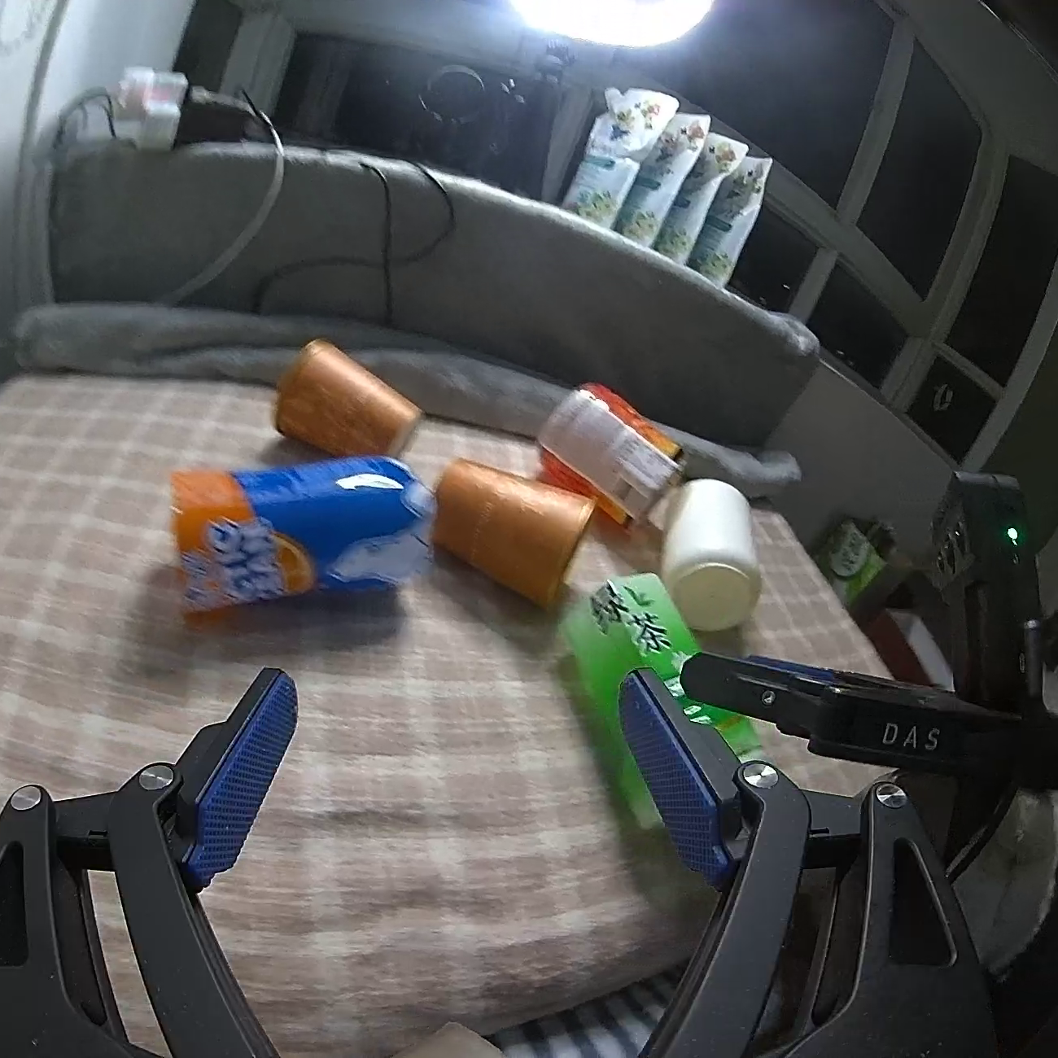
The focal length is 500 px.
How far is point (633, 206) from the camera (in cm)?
50.9
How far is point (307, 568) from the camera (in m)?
0.21
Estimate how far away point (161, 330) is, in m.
0.33
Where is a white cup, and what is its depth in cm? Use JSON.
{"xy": [710, 556], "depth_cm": 28.2}
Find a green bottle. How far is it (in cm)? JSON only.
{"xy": [628, 626], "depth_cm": 22.1}
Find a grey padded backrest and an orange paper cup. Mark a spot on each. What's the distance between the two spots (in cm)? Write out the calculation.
Grey padded backrest: at (533, 288), depth ~ 40.2 cm
Orange paper cup: at (515, 526), depth ~ 25.9 cm
Difference in the image plane ~ 22.0 cm
Depth difference = 40.2 - 25.9 = 14.3 cm
Total distance = sqrt(difference in the image plane**2 + depth difference**2) = sqrt(22.0**2 + 14.3**2) = 26.2 cm
